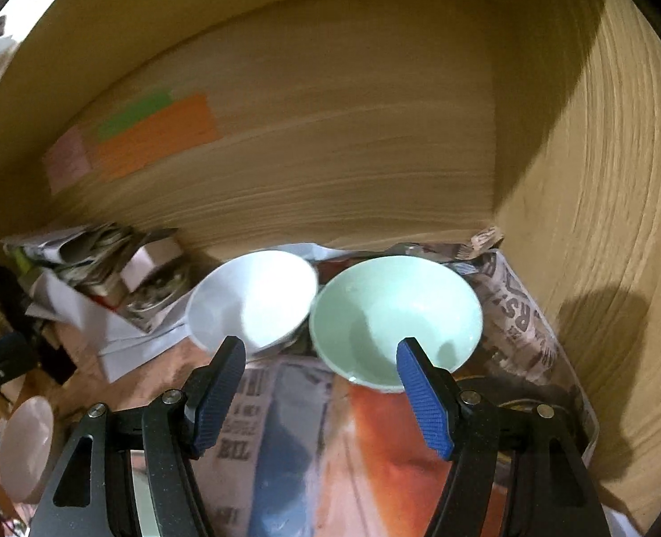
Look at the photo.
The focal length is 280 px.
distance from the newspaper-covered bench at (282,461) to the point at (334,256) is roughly 24.5 cm
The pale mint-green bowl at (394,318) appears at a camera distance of 27.4 cm.
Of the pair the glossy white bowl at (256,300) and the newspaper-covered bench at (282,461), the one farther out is the glossy white bowl.
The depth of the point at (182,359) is 27.4 cm.
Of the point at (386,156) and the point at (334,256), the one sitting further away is the point at (334,256).
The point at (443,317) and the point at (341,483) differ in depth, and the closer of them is the point at (341,483).
